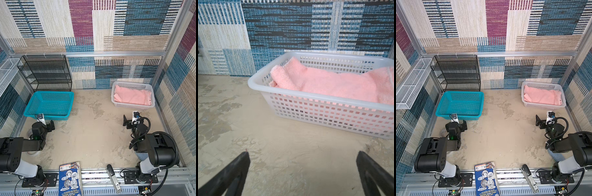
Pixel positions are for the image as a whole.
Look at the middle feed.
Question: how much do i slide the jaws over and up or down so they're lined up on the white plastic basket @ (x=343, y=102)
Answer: 0.065m right and 0.002m up.

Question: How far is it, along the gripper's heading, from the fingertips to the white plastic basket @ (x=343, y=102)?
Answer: 0.089m or so.

